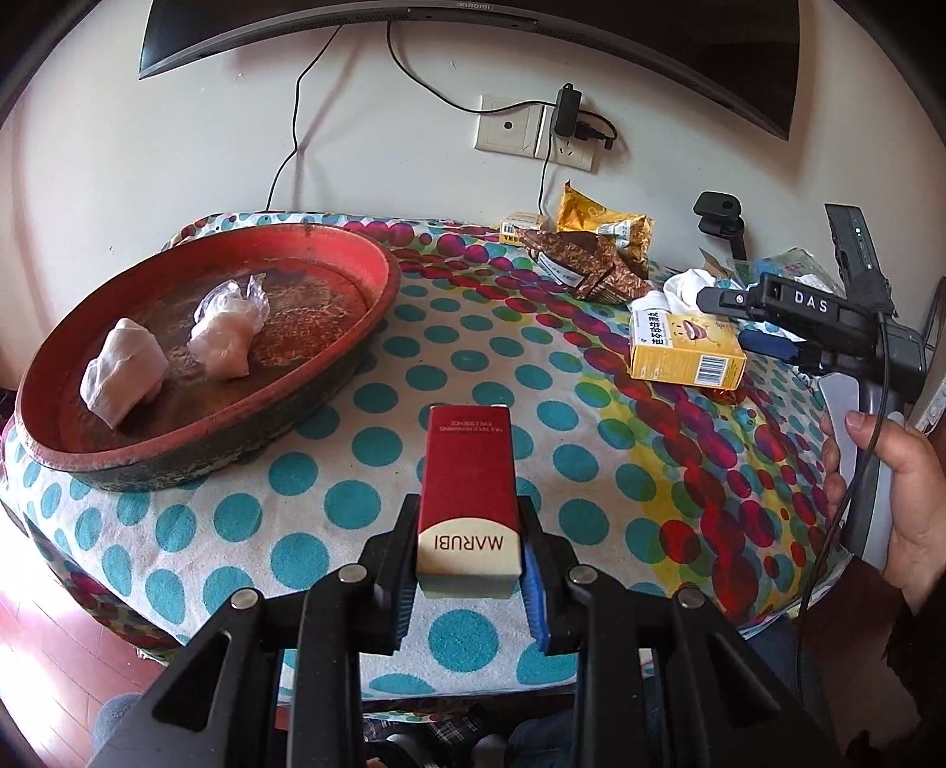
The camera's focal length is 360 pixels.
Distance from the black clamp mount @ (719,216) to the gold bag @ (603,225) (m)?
approx. 0.267 m
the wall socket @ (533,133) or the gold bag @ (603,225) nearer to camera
the gold bag
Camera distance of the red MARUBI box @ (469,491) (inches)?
approx. 4.1 in
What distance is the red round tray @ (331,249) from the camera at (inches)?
approx. 12.1 in
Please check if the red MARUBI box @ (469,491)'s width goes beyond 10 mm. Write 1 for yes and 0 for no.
1
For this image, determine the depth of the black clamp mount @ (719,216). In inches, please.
approx. 15.2 in
